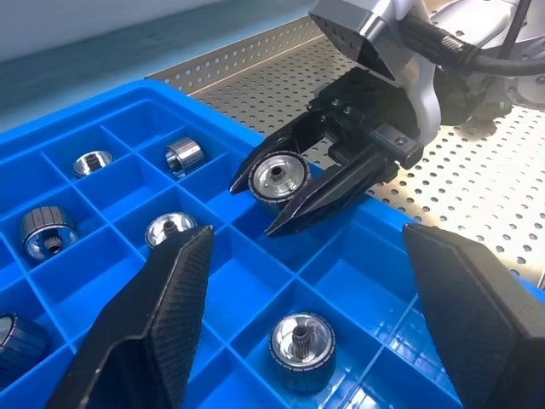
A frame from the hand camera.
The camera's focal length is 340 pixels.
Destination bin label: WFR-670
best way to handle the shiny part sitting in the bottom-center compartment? Grip its sides gently, lift straight up
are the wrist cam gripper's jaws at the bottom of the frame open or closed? Open
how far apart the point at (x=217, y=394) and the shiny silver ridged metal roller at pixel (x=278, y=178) Estimated: 12.0 centimetres.
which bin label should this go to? It should go to WFR-670.
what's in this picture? A black robot gripper holds a shiny cylindrical metal part over a blue divided tray with similar parts, with a perforated metal surface behind and another gripper's dark fingers in the foreground.
